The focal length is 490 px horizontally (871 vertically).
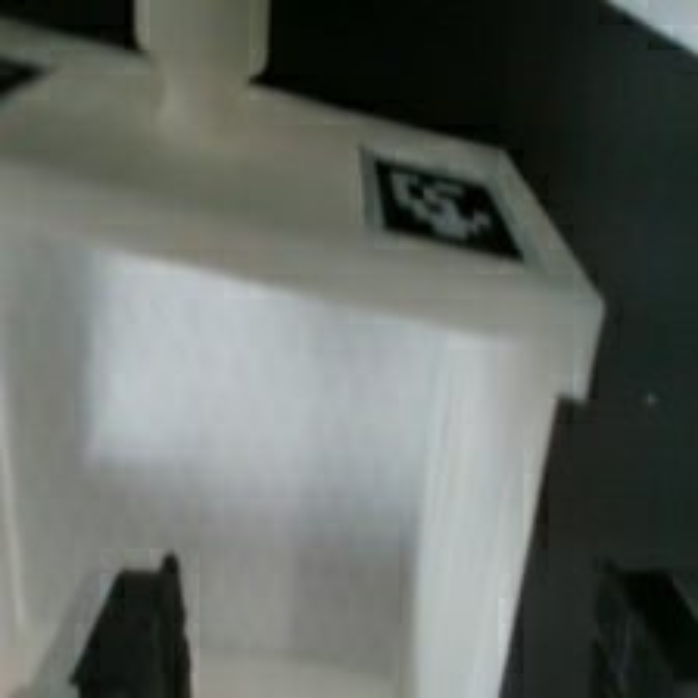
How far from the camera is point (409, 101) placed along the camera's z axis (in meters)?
0.100

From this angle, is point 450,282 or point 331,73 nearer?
point 450,282

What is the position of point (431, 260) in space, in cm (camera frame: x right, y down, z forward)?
(1.0, -0.6, 6.3)

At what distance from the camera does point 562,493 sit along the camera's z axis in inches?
4.93

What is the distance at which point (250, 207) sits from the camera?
0.063 m

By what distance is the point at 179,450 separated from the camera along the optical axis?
111 mm

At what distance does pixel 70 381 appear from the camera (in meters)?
0.106

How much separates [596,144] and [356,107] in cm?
5.0

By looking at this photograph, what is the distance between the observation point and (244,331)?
10.5 cm

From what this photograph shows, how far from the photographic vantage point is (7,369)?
10.4cm

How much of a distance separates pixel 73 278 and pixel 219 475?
0.038 m

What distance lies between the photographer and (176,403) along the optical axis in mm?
108

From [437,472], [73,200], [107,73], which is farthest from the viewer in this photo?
[437,472]

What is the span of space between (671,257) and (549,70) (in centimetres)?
3.9

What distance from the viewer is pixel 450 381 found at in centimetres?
10.6

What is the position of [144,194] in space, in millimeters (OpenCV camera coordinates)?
(-25, -10, 59)

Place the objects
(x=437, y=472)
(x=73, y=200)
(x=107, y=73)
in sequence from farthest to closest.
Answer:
(x=437, y=472) → (x=107, y=73) → (x=73, y=200)

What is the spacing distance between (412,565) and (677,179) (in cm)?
7.6

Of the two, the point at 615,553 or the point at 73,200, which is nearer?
the point at 73,200

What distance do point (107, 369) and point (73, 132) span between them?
1.80 inches

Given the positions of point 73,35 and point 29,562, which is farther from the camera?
point 29,562

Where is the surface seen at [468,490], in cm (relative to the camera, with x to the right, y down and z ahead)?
(2.2, 1.6, 9.3)

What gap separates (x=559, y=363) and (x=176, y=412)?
0.080 meters
